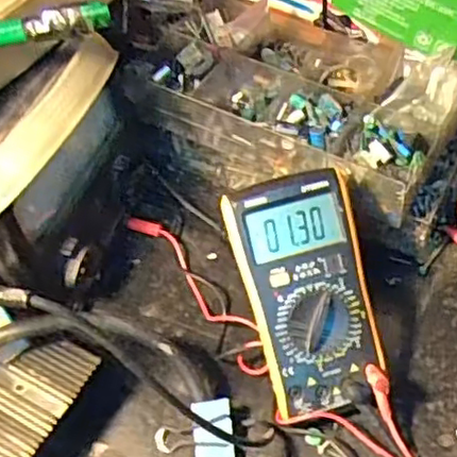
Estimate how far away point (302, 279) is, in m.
0.47
